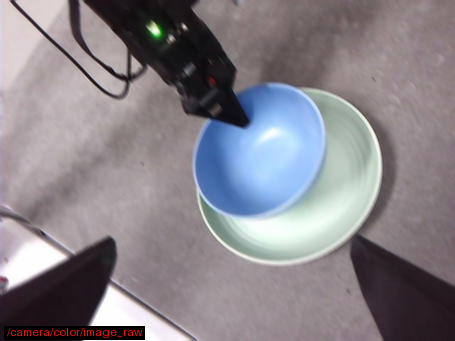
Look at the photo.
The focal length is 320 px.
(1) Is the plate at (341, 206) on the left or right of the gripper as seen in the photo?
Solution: right
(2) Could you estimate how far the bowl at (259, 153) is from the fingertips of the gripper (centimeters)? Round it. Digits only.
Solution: 24
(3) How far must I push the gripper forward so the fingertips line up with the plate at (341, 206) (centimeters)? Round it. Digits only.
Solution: 18
